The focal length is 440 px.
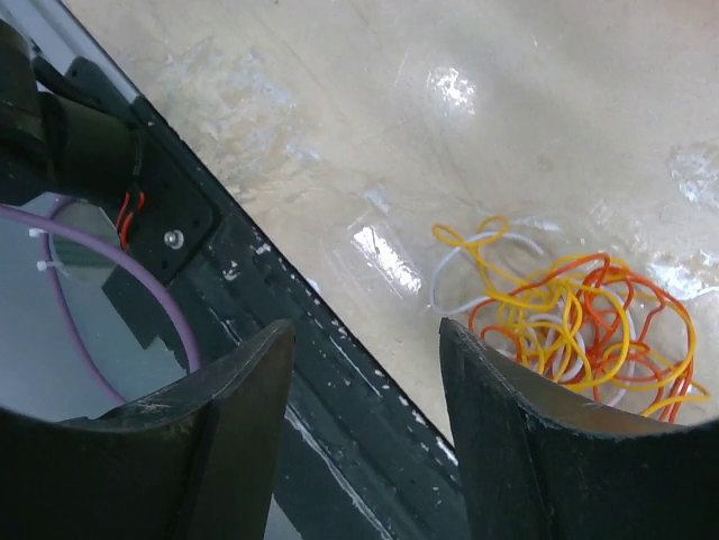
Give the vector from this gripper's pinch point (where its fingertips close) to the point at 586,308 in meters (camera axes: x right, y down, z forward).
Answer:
(0.108, -0.002, 0.065)

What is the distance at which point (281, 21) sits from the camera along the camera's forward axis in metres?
0.29

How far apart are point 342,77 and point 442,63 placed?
6.4 cm

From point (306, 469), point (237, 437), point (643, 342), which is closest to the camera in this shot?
point (237, 437)

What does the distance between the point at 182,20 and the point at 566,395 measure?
37.1 cm

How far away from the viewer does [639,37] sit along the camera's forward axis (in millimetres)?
216

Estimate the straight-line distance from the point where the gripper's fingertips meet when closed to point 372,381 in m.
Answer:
0.12

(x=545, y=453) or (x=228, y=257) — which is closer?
(x=545, y=453)

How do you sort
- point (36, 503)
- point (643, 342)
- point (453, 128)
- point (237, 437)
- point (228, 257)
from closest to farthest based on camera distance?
point (36, 503) → point (237, 437) → point (643, 342) → point (453, 128) → point (228, 257)

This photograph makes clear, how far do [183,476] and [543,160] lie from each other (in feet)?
0.74

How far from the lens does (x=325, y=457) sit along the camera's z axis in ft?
0.88

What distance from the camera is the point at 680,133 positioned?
209 mm

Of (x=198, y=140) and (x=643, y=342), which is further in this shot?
(x=198, y=140)

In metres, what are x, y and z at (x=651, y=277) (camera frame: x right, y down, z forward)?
(0.137, 0.000, 0.212)

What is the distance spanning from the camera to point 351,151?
0.27 meters

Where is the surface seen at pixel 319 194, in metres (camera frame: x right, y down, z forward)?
(-0.031, -0.053, 0.281)

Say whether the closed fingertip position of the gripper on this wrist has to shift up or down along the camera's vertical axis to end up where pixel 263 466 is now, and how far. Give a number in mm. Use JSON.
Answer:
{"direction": "down", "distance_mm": 28}

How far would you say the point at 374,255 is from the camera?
0.27 metres

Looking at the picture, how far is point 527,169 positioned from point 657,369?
11.7 centimetres

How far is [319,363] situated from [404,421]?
6.2cm

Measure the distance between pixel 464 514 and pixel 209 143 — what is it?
0.29 m

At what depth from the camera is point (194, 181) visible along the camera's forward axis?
31.3cm

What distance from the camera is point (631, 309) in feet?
0.70

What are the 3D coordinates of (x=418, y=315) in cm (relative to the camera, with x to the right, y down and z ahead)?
(2.9, 2.2, 25.6)

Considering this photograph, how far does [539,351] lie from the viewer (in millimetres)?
211

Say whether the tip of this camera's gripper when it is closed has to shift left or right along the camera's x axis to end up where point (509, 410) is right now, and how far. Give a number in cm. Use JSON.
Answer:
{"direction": "right", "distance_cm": 2.6}

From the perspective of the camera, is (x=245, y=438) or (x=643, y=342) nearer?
(x=245, y=438)
